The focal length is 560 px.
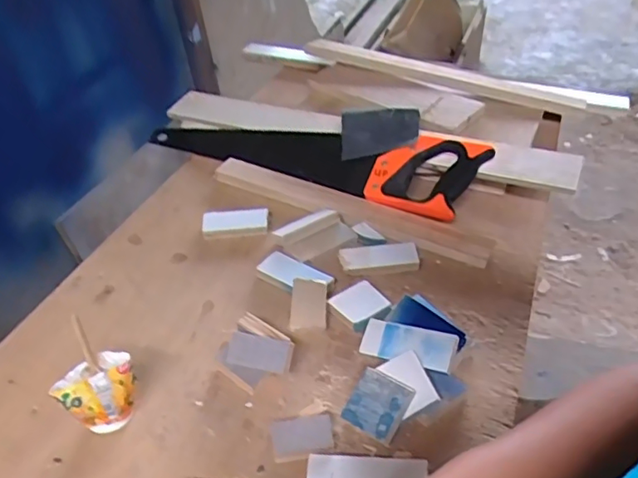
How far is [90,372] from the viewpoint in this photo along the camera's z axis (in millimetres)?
501

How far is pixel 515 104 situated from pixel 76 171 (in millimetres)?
827

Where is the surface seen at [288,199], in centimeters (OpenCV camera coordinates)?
(-4.2, -5.4, 77.5)

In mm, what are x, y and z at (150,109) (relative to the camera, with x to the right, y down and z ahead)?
(-377, -289, 1261)

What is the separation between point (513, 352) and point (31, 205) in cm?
87.7

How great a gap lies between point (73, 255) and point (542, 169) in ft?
2.887

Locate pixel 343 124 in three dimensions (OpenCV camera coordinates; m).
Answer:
(0.035, -0.164, 0.804)

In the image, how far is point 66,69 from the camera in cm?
107.5

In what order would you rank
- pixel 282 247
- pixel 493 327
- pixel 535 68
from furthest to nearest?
1. pixel 535 68
2. pixel 282 247
3. pixel 493 327

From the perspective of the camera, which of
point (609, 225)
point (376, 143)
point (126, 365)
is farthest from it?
point (609, 225)

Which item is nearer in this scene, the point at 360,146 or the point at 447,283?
the point at 447,283

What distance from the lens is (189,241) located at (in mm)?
720

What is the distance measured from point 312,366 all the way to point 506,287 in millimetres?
250

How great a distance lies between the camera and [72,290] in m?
0.667

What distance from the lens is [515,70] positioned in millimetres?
2663

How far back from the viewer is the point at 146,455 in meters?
0.513

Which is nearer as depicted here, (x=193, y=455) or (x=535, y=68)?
(x=193, y=455)

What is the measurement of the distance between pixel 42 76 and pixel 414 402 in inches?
35.42

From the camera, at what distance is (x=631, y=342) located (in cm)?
152.5

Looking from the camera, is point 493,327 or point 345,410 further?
point 493,327

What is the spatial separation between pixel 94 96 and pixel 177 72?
249 millimetres

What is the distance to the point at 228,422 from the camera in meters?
0.534

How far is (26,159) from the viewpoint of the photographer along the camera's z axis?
101.0 centimetres
